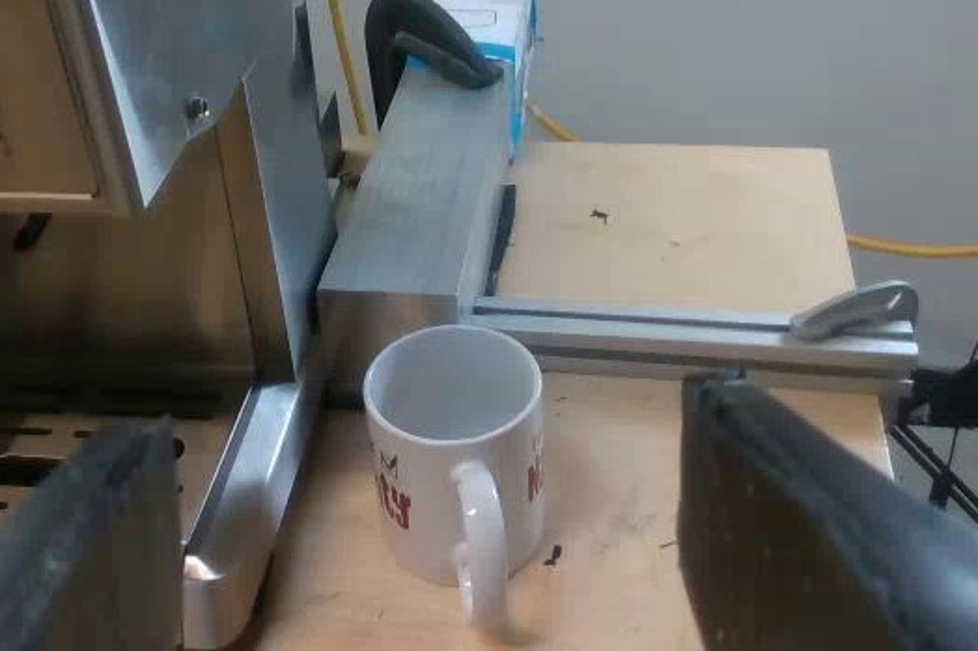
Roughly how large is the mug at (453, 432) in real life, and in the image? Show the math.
Physical size ≈ 11.9 cm
Endpoints: (453, 325), (453, 582)
Size in pixels = 582 − 325 = 257 px
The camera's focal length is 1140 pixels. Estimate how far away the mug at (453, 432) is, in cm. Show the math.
Distance from the camera = focal length × physical size ÷ size in pixels = 1140 × 11.9 ÷ 257 = 52.8 cm
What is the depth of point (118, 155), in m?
0.391
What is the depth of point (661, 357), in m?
0.635
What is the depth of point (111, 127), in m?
0.386
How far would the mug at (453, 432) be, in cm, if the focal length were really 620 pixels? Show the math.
Distance from the camera = focal length × physical size ÷ size in pixels = 620 × 11.9 ÷ 257 = 28.7 cm
